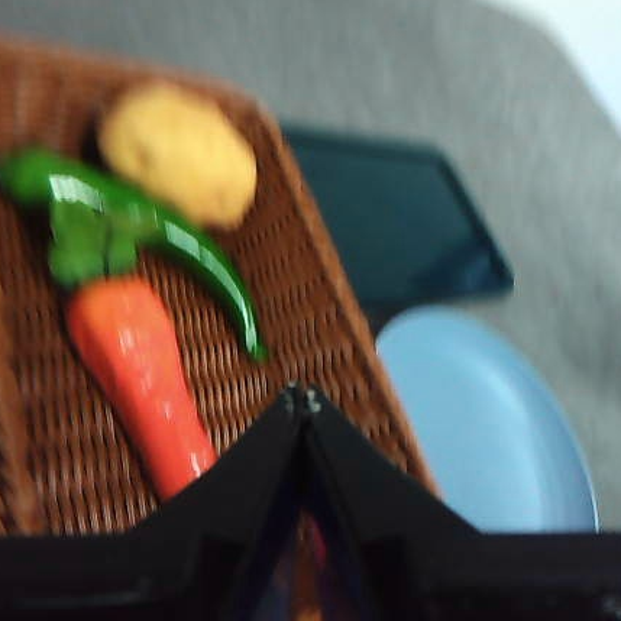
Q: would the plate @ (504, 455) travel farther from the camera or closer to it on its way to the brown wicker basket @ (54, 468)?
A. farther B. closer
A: B
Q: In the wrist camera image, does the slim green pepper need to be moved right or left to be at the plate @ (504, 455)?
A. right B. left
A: A
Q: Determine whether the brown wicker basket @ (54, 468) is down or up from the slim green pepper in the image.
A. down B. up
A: A
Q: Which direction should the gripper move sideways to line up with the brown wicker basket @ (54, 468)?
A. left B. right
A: A
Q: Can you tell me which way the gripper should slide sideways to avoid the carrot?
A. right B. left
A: A
